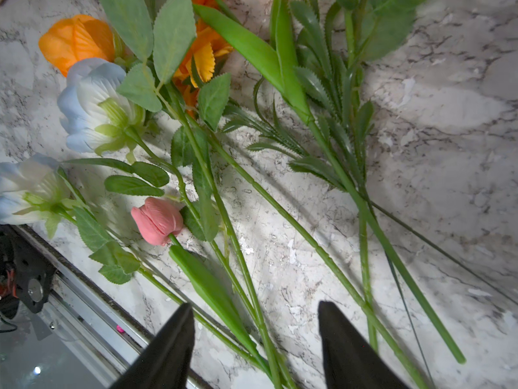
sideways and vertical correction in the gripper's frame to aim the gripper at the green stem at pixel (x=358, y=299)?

To line the gripper up with the green stem at pixel (x=358, y=299) in its own frame, it should move 3.0 in right and 1.8 in down.

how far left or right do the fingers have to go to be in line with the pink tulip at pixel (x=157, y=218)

For the pink tulip at pixel (x=157, y=218): 3.3 in left.

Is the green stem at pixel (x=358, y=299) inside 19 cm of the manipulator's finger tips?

Yep.

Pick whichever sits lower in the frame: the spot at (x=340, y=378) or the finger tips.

The spot at (x=340, y=378) is lower in the frame.

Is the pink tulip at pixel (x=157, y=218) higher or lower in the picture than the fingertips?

The pink tulip at pixel (x=157, y=218) is higher in the picture.

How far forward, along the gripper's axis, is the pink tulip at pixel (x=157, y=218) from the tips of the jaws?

Roughly 4.0 in.

